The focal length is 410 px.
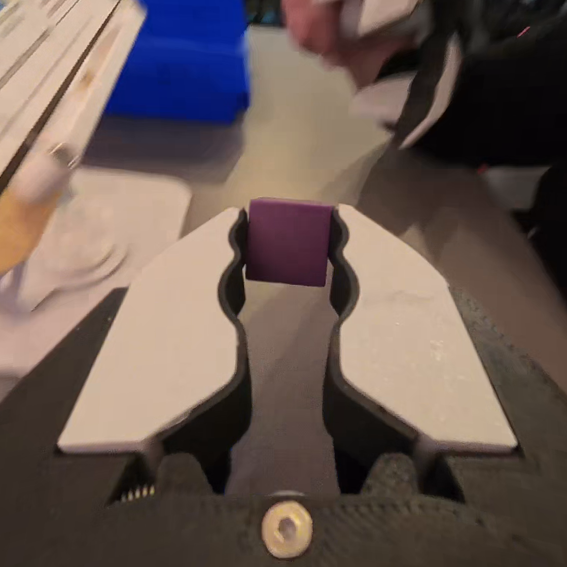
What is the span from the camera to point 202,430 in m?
0.071

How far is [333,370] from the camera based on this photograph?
75 mm

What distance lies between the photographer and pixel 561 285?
0.430 meters

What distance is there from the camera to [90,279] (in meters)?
0.347

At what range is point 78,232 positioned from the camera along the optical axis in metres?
0.372

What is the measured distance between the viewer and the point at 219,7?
0.577 m

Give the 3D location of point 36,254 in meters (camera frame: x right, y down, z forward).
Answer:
(-0.212, -0.029, 0.352)

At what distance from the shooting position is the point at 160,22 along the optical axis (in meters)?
0.582

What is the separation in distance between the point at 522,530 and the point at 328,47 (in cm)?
27.5

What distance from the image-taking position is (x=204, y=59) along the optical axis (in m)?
0.445

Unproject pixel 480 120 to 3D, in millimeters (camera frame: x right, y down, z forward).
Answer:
(238, -203, 474)

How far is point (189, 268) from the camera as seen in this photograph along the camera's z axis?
99 millimetres

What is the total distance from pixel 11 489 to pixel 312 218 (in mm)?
90

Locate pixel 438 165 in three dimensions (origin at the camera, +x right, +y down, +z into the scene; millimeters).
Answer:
(215, -170, 549)
